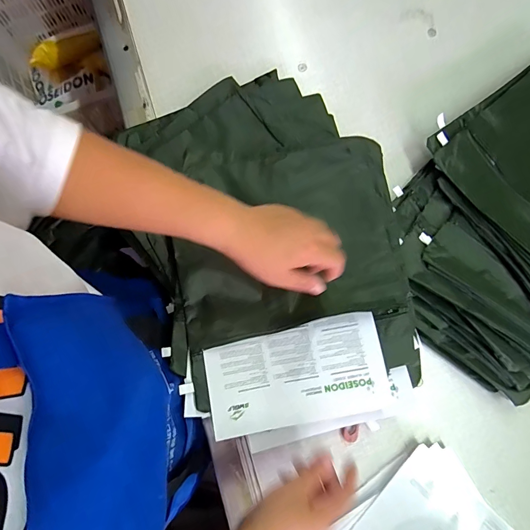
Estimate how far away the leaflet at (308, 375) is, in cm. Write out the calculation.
Opposite edges: (209, 392), (383, 357)
True size ≈ 20.8 cm
Size in the image = √((383 − 209)² + (392 − 357)²) = 177 px
Focal length ≈ 350 px
Depth = focal length × true size / size in the image = 350 × 20.8 / 177 = 41.1 cm
